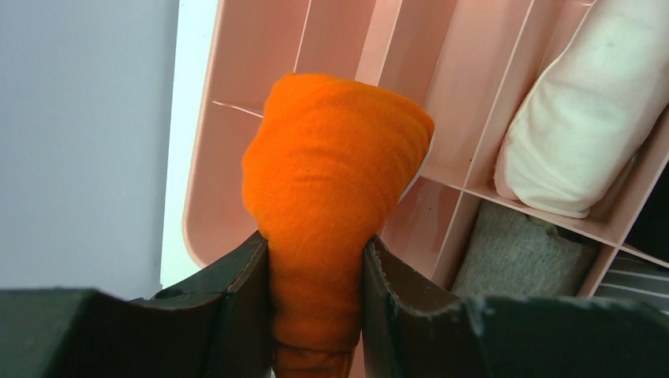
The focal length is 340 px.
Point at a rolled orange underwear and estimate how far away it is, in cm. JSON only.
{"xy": [335, 169], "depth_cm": 10.8}
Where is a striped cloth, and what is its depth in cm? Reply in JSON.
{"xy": [639, 279], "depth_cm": 13.2}
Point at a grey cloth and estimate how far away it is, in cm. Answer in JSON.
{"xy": [520, 256], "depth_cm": 15.7}
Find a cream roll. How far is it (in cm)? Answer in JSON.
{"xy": [581, 118], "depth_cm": 14.4}
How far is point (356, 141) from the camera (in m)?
0.11
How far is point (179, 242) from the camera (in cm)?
42.2
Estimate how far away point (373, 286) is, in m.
0.09
